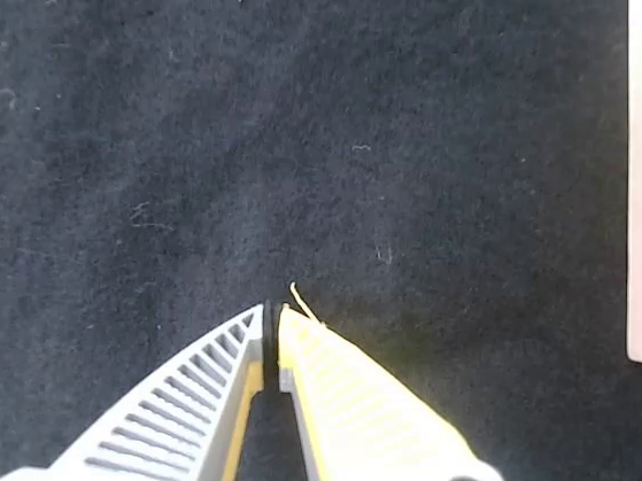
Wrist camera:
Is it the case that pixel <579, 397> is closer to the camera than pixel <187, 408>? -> No.
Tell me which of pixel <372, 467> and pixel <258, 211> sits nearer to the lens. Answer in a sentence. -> Pretty sure it's pixel <372, 467>.
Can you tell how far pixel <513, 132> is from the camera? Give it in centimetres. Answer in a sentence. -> Its depth is about 14.0cm.
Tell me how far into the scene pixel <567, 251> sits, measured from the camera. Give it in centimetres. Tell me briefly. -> Roughly 13.7cm from the viewpoint.
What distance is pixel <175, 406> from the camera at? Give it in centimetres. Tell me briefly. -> Estimated at 9.2cm.
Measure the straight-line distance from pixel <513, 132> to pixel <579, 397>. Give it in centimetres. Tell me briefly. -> Roughly 6.9cm in a straight line.
